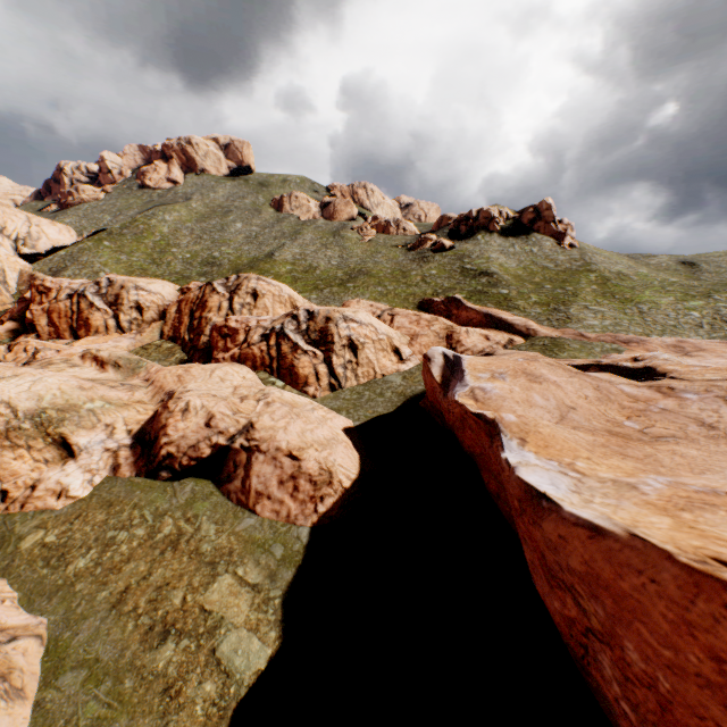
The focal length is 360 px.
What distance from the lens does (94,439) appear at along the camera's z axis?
22.8m

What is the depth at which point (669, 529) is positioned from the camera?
7805mm

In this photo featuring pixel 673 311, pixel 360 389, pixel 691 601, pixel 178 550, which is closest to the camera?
pixel 691 601

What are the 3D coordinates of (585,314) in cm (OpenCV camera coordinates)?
(2528, -562, 4138)

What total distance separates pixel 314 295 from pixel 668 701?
52480 millimetres

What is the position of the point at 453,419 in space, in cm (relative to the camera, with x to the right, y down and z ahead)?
(467, 291, 1880)

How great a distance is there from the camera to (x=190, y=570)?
16.6 metres

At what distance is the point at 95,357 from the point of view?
34281 millimetres

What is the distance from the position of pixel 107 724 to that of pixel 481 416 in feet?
53.9

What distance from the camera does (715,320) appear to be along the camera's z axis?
37.8 m

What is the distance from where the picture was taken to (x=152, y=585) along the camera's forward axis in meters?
16.0

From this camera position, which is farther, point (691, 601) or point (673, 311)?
point (673, 311)

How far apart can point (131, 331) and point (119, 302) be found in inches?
147

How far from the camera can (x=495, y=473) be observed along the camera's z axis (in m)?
15.7

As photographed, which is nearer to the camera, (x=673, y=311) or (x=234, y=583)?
(x=234, y=583)

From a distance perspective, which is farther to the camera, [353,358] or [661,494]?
[353,358]

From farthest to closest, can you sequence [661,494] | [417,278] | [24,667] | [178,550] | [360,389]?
[417,278]
[360,389]
[178,550]
[24,667]
[661,494]

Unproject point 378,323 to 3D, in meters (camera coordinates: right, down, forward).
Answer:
(1.52, -4.00, 36.09)

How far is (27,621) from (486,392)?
847 inches

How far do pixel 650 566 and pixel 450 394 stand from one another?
40.5 feet

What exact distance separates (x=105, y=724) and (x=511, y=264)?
66.6 meters

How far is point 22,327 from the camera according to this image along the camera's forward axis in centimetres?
4666

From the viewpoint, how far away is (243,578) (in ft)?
52.7
